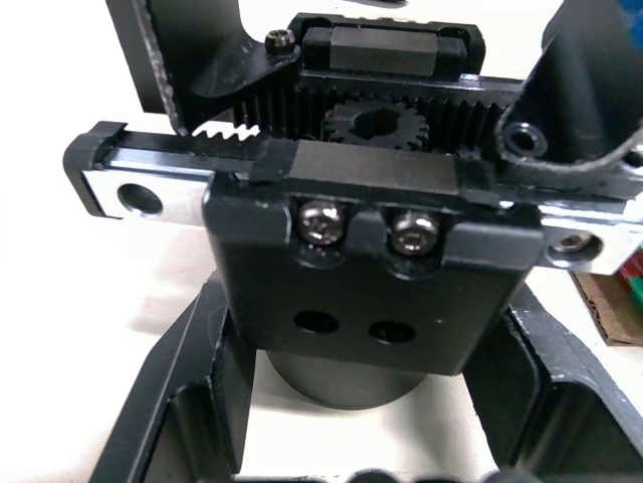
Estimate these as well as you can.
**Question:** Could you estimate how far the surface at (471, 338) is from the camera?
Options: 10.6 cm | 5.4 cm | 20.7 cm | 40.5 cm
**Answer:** 5.4 cm

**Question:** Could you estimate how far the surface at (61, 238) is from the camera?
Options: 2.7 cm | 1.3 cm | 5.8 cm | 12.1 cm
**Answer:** 12.1 cm

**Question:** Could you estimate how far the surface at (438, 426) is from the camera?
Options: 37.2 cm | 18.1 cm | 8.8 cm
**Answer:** 8.8 cm

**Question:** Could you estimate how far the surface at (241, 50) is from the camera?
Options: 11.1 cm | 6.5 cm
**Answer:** 6.5 cm

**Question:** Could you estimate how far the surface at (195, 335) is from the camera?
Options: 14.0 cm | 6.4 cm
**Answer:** 6.4 cm

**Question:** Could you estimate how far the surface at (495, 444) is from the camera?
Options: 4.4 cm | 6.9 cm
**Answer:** 6.9 cm

